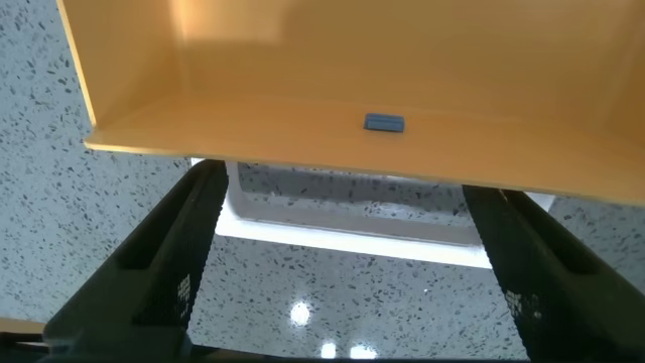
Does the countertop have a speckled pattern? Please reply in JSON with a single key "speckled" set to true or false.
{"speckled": true}
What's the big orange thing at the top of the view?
An orange tray or box
Estimate depth: point (x=54, y=108). In centimeters, please. Round it.
Point (x=54, y=108) lies at roughly 17 cm from the camera.
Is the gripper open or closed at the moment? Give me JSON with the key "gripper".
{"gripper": "open"}
Compute the depth difference, point (x=24, y=123) minus point (x=321, y=133). In centimeters, please. Round it.
Subtracting the depth of point (x=321, y=133) from that of point (x=24, y=123) gives 6 cm.
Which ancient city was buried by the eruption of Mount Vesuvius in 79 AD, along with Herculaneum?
Pompeii
Compute the depth of the spot at pixel (x=352, y=237) in camera coordinates. In centimeters, please. Round it.
The spot at pixel (x=352, y=237) has a depth from the camera of 18 cm.
